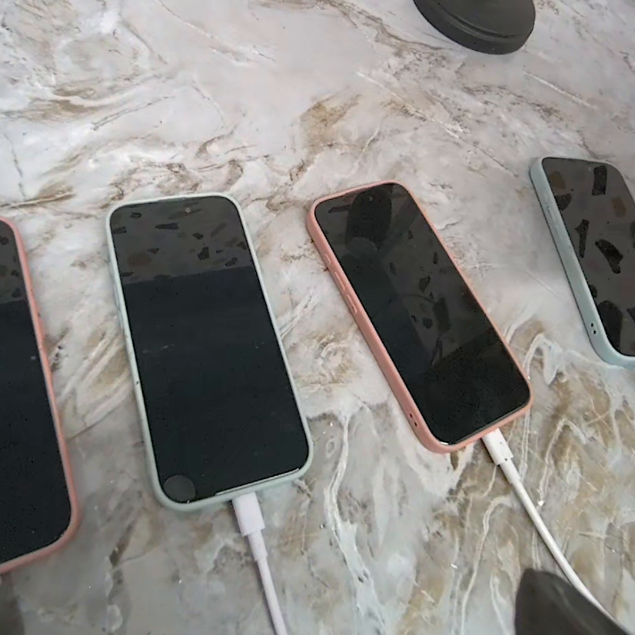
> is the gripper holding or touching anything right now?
No, it doesn't appear to be holding or touching anything.
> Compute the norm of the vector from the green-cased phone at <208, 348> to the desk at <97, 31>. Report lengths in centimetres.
~22.3 cm
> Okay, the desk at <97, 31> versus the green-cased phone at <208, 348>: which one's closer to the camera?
It looks like the green-cased phone is nearer.
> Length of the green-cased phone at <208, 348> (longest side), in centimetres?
Best guess, 14.5 cm.
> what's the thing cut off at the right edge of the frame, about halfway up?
a phone in a pale blue-green case
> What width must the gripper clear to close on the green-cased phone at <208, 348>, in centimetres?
7.1 cm, roughly.
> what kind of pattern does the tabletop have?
It has a marble-like pattern with swirling brown and white veins.
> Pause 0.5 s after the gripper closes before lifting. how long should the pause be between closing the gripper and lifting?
The pause should be 0.5 s.
